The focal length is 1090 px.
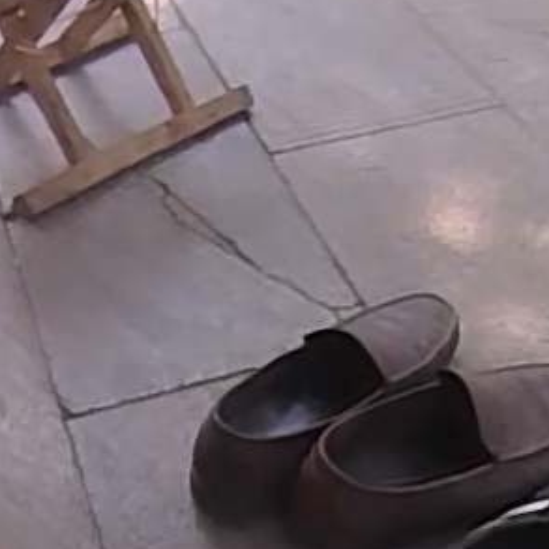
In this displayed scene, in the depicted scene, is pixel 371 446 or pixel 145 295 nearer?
pixel 371 446

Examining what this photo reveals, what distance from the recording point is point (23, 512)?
0.840 meters

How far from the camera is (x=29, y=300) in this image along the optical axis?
102.5 cm

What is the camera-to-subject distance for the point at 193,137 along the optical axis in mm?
1187

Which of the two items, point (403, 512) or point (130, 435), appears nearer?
point (403, 512)

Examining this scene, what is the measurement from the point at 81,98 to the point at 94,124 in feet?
0.215

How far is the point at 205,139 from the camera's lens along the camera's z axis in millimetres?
1190

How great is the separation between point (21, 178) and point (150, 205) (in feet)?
0.524

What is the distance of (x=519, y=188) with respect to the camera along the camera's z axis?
117.4 centimetres

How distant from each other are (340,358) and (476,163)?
407 mm

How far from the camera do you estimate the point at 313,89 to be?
131.7 centimetres

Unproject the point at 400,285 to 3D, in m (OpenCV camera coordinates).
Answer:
(0.116, 0.010, 1.022)

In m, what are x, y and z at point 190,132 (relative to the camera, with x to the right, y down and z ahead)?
(-0.093, -0.157, 1.194)

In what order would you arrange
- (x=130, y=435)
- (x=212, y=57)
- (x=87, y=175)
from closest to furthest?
(x=130, y=435), (x=87, y=175), (x=212, y=57)

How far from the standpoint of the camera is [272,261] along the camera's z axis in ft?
3.448

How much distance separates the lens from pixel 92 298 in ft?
3.336

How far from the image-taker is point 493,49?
1330 mm

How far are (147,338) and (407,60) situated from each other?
0.551 m

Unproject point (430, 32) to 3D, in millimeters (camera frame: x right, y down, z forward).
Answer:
(195, -305, 1382)

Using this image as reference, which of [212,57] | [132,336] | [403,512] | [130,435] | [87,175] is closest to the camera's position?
[403,512]

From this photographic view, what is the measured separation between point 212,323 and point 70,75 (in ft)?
1.572

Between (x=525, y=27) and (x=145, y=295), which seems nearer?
(x=145, y=295)

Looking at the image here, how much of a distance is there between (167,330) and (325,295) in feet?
0.490
